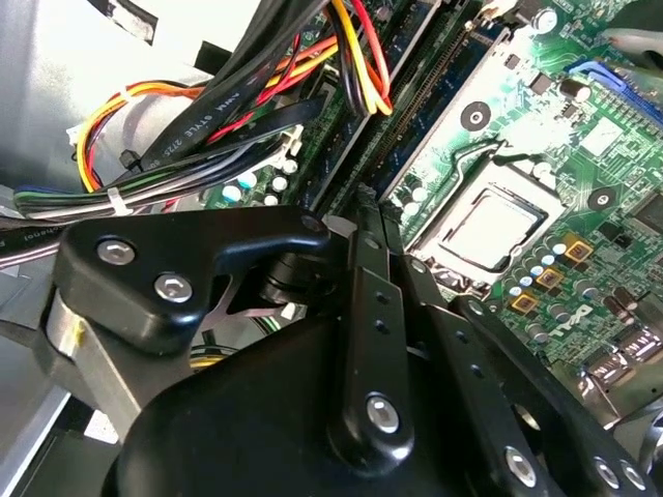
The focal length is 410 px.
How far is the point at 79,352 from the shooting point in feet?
0.241

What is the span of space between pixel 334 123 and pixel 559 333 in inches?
6.93

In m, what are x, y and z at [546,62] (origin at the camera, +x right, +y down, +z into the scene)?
(0.081, -0.068, 0.151)

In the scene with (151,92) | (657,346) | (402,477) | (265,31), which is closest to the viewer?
(402,477)

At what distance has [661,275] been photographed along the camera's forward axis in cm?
20.8

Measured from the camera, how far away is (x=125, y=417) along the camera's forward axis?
0.212 ft

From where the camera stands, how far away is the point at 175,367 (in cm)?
7.0

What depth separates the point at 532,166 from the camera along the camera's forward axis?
17.2 cm

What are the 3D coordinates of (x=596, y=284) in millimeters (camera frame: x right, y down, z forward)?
(138, 20, 211)

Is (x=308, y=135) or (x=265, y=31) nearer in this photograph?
(x=265, y=31)

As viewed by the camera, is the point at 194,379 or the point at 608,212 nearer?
the point at 194,379

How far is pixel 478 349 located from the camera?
9.1 cm

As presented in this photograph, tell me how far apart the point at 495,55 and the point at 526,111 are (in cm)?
2.7

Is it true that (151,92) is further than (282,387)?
Yes

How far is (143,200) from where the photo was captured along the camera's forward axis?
0.109 metres

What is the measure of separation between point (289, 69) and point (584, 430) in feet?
0.356

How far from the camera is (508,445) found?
0.222 feet

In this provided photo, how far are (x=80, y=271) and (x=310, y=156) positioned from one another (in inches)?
4.28

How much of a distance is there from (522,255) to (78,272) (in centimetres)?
18.3

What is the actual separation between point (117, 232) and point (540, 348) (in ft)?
0.771

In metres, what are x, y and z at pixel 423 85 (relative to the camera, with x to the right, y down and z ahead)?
(0.035, -0.060, 0.152)

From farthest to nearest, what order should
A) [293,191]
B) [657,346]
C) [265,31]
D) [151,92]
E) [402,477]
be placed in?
[657,346], [293,191], [151,92], [265,31], [402,477]

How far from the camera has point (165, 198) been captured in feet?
0.365
